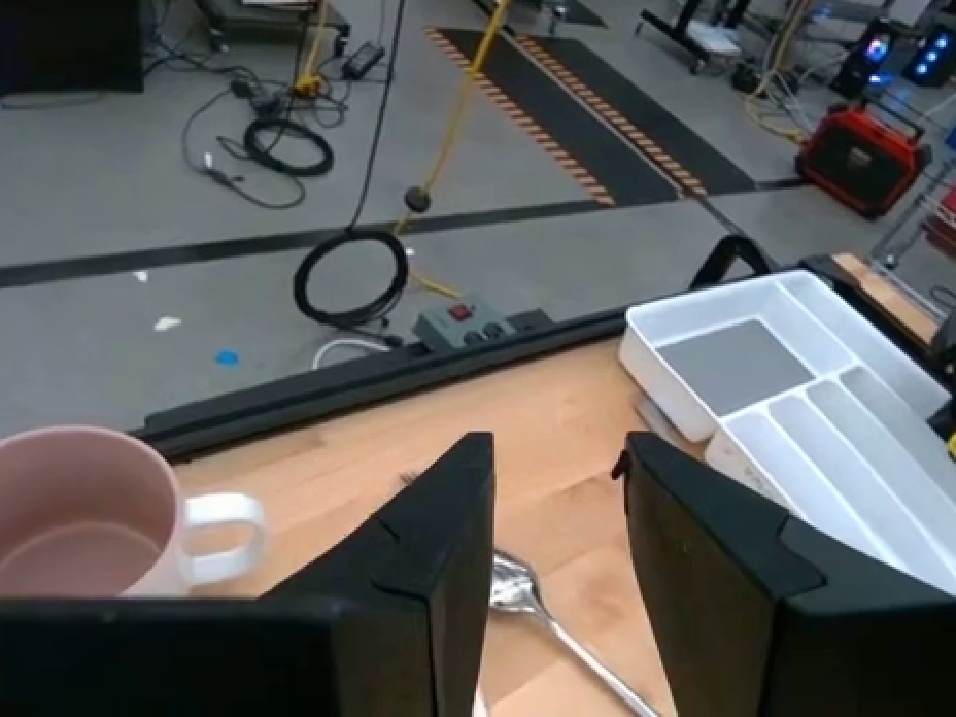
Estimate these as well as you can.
If I wanted my jaws lined up with the pink-and-white mug at 44,520, how far would I slide sideways, in millimeters? 231 millimeters to the left.
Report fingertip-to-spoon at 526,592 range. Use millimeters. About 319 millimeters.
How far is the pink-and-white mug at 44,520 from me, looking through this camera, in millimeters? About 319 millimeters.
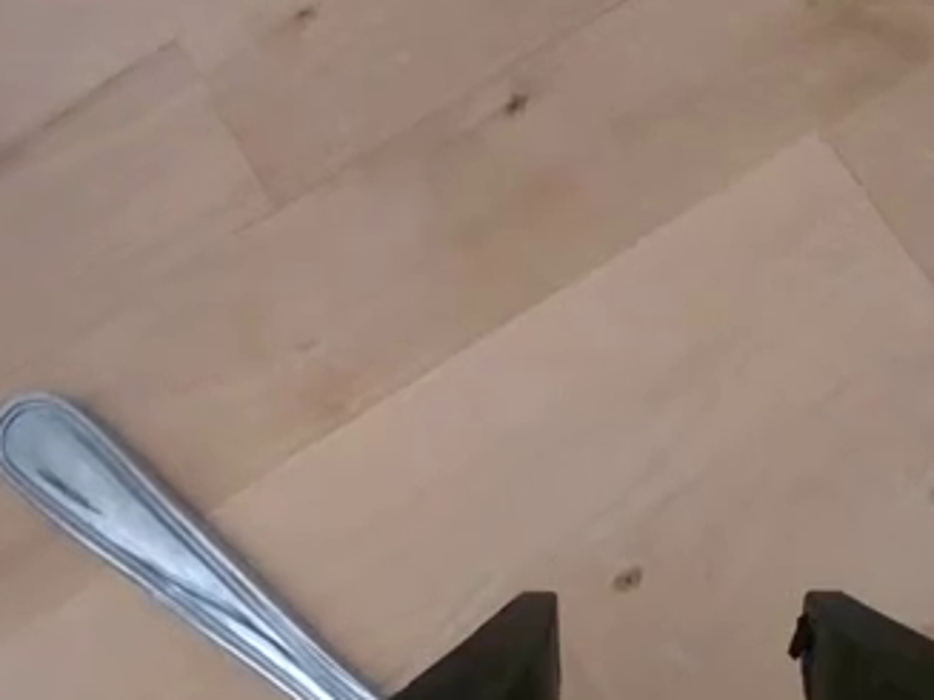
If I wanted my jaws lined up with the table knife at 107,504, how far would I slide sideways, in millimeters? 106 millimeters to the left.
How far is the table knife at 107,504 from me, looking through this camera, in millimeters? About 180 millimeters.
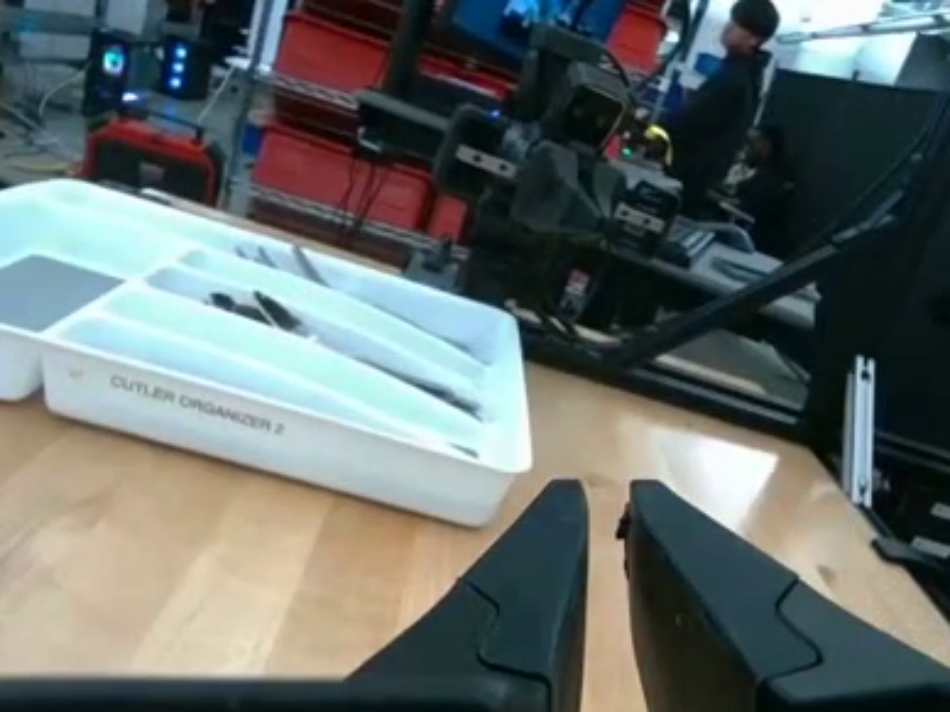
If I wanted my jaws lined up with the cutlery tray at 246,424, how far would I slide sideways, in millimeters? 169 millimeters to the left.
How far is the cutlery tray at 246,424 from me, looking through this camera, in millimeters? About 418 millimeters.
